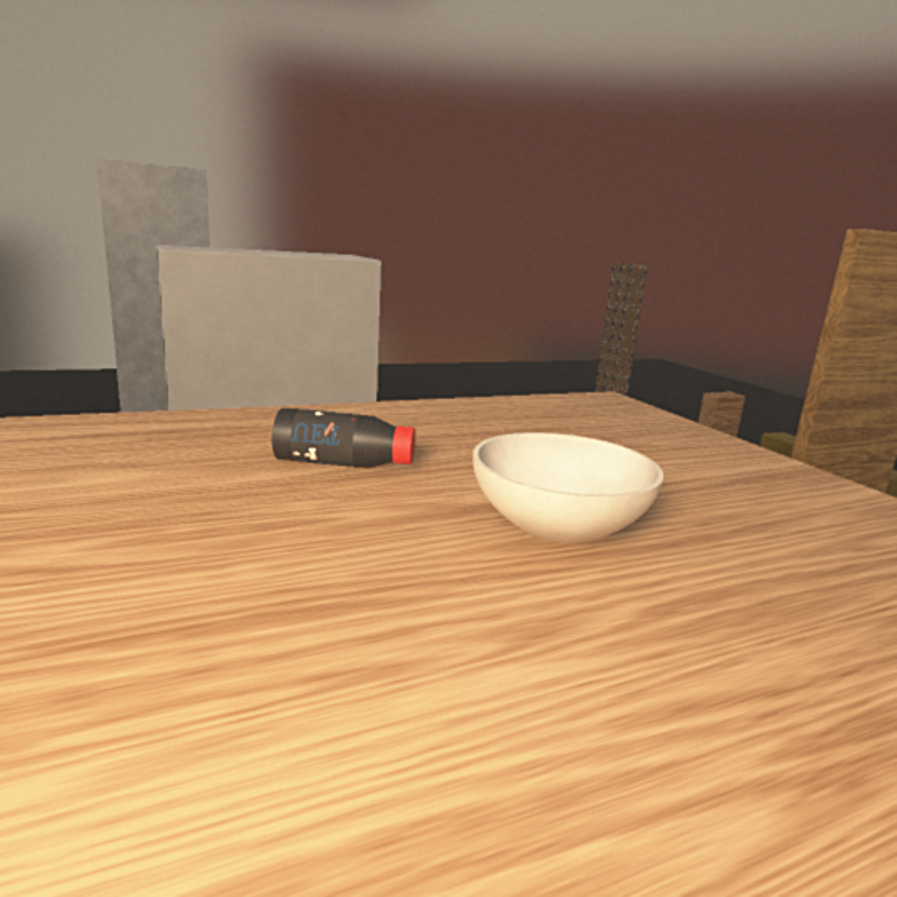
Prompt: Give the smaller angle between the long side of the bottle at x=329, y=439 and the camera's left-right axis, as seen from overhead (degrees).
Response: ~6 deg.

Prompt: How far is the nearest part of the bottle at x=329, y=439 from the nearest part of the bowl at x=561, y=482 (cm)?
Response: ~7 cm.

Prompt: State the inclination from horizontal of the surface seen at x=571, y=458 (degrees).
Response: ~65 deg.

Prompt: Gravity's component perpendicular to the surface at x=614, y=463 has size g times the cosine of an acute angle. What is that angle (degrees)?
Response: ~71 deg.

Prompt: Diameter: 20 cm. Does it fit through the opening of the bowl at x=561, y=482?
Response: No.

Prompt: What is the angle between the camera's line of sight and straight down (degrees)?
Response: ~72 deg.

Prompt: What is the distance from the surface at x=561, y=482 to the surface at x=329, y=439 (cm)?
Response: ~18 cm.

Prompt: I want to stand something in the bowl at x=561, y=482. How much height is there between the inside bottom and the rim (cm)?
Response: ~4 cm.

